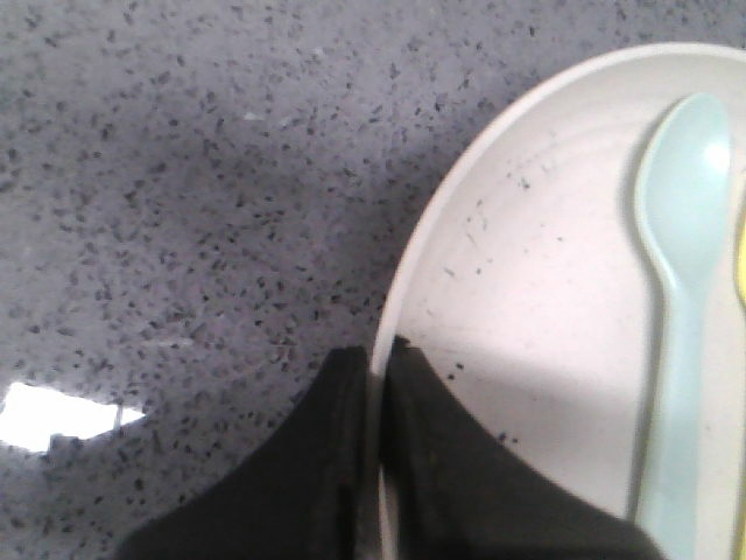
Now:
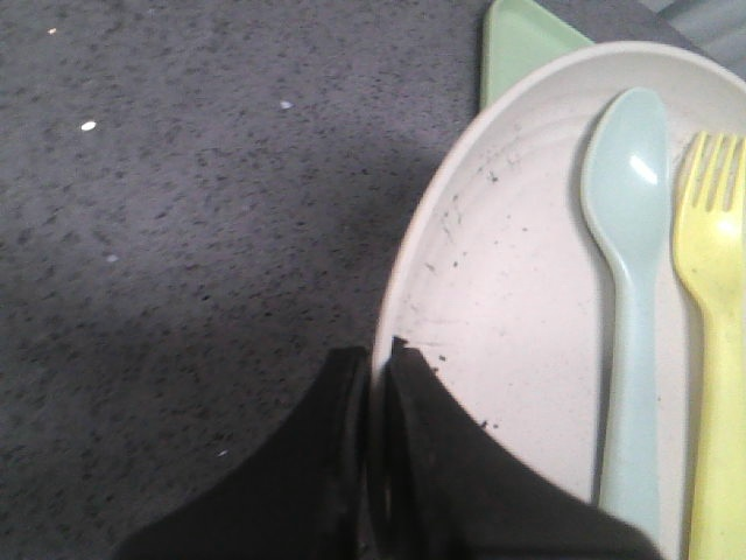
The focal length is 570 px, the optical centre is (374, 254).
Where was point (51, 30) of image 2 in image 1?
out of view
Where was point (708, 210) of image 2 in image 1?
out of view
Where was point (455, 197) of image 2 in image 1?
moved
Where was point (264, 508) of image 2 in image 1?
on the gripper
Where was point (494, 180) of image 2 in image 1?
moved
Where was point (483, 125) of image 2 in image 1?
moved
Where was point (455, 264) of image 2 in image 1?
moved
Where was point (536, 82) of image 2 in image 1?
moved
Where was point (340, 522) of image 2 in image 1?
on the gripper
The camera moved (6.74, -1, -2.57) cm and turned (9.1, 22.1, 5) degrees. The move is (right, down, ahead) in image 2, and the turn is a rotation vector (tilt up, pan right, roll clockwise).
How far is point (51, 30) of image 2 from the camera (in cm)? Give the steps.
Same point in image 1: out of view, so can't triangulate
Depth ~ 21.4 cm
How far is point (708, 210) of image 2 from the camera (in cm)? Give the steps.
Same point in image 1: out of view, so can't triangulate
Depth ~ 19.4 cm
